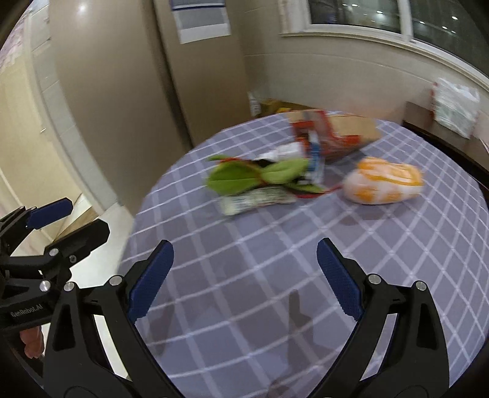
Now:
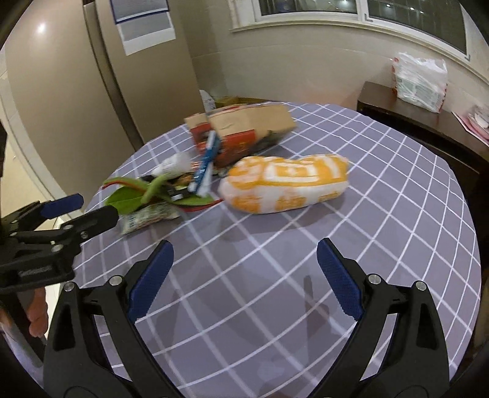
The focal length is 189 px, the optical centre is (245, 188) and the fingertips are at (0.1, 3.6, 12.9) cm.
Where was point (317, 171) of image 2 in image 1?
[410, 175]
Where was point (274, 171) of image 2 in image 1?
[389, 170]
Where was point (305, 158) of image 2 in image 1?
[398, 164]
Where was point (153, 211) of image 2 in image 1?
[269, 194]
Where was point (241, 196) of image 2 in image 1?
[369, 186]
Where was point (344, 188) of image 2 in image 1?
[421, 191]
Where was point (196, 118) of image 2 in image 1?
[297, 114]
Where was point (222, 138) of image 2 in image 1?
[341, 137]
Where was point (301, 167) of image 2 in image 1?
[401, 171]
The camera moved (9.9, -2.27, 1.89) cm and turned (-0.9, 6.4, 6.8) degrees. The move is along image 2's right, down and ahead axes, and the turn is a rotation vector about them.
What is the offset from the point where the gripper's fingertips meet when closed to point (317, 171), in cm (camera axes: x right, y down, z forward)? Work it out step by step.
In image 1: (410, 175)
Lens distortion: too large to triangulate
Estimated depth ≈ 14.6 cm
Right of the camera ≈ 5.9 cm
Down from the camera ≈ -1.4 cm
Offset = (right, down, depth) − fingertips = (5.9, -1.4, 14.6) − (0.1, 3.6, 12.9) = (5.8, -5.0, 1.7) cm
Between the fingers? no
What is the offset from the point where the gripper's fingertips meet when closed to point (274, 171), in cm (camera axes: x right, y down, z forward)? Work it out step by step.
In image 1: (389, 170)
Lens distortion: too large to triangulate
Estimated depth ≈ 14.2 cm
Right of the camera = (x − centre x) × depth ÷ focal length = (274 − 245) × 14.2 ÷ 189 = 2.2 cm
Down from the camera = (y − centre y) × depth ÷ focal length = (171 − 188) × 14.2 ÷ 189 = -1.3 cm
Offset = (right, down, depth) − fingertips = (2.2, -1.3, 14.2) − (0.1, 3.6, 12.9) = (2.1, -4.9, 1.3) cm
Between the fingers? no
